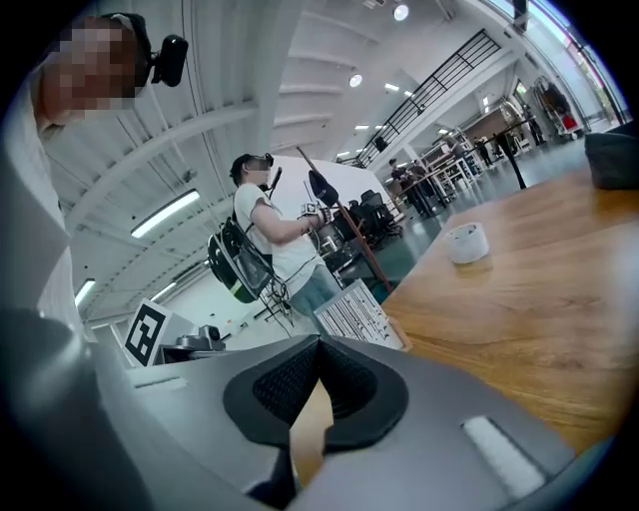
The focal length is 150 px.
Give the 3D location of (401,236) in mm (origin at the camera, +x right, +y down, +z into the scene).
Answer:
(1524, -421, 2601)

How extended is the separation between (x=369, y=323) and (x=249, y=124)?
2.383 meters

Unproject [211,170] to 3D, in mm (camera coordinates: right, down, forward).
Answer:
(-1671, -1361, 1829)

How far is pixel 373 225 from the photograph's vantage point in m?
2.790

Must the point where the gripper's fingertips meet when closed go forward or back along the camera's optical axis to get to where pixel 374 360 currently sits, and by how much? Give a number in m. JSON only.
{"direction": "back", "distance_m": 0.038}

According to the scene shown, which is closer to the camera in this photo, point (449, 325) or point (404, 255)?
point (449, 325)

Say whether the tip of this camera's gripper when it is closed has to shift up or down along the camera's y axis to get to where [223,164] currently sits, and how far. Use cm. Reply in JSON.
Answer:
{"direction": "up", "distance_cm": 151.5}

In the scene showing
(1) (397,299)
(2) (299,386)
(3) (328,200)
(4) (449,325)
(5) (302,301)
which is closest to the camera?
(2) (299,386)

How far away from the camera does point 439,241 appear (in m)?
0.476

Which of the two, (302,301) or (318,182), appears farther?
(318,182)

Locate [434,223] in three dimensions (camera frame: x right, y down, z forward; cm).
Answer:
(186.5, -57.9, 208.0)

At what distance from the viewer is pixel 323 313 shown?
0.713 ft

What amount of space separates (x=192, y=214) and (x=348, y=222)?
10.258 ft

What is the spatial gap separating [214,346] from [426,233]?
251.3cm

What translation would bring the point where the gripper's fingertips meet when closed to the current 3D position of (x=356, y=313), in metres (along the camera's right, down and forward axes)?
(0.063, 0.032, 0.114)

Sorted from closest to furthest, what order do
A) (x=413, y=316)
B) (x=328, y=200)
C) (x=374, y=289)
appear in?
(x=413, y=316) → (x=328, y=200) → (x=374, y=289)

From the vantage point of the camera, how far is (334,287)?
76.8cm

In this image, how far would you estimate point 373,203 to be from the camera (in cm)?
281.8

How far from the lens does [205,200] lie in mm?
2333

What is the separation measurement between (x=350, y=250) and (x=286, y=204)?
1795mm

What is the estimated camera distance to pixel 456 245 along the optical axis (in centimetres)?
29.4

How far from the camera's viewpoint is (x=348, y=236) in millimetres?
2762

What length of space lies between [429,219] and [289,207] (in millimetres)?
2635

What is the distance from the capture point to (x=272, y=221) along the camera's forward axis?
626 millimetres

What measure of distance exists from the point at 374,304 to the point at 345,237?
263.6cm

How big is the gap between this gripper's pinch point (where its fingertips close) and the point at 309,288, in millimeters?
615

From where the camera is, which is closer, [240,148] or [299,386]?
[299,386]
